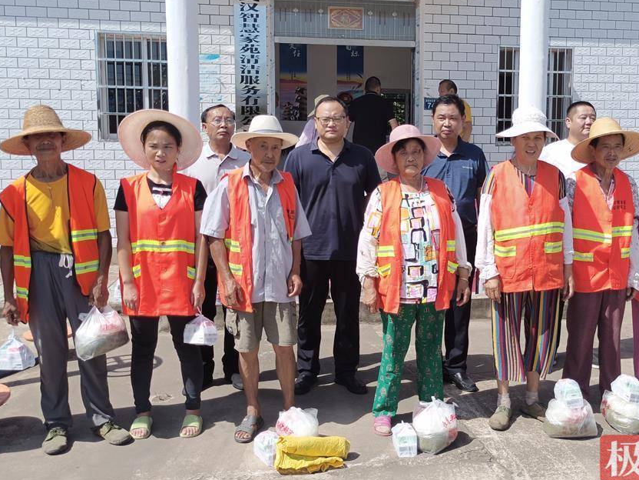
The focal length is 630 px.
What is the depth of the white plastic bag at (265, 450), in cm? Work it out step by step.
Endpoints: (271, 428), (265, 465)
Physical span ≈ 20.2 cm
Span in the image = sqrt((271 - 265)^2 + (465 - 428)^2) = 37 px
Depth = focal length * physical span / span in the image = 630 * 20.2 / 37 = 343.9 cm
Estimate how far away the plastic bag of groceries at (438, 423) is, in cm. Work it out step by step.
Endpoints: (436, 399), (436, 454)
Physical span ≈ 30.2 cm
Span in the image = 454 - 399 = 55 px
Depth = focal length * physical span / span in the image = 630 * 30.2 / 55 = 345.9 cm
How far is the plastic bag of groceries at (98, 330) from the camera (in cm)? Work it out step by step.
Endpoints: (74, 333), (128, 334)
Physical span ≈ 29.5 cm
Span in the image = sqrt((128 - 74)^2 + (334 - 333)^2) = 54 px
Depth = focal length * physical span / span in the image = 630 * 29.5 / 54 = 344.2 cm
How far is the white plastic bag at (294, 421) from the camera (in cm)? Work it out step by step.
Endpoints: (275, 425), (319, 425)
Physical span ≈ 23.9 cm
Span in the image = 319 - 275 = 44 px
Depth = focal length * physical span / span in the image = 630 * 23.9 / 44 = 342.2 cm
